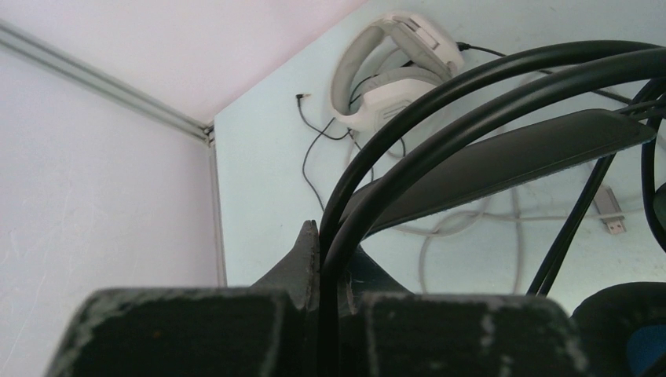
front-most of the spot at column 410, row 76, the spot at column 421, row 212: The spot at column 421, row 212
the spot at column 187, row 16 distance from lens: 23 inches
the spot at column 623, row 203–the spot at column 187, row 16 distance: 26 inches
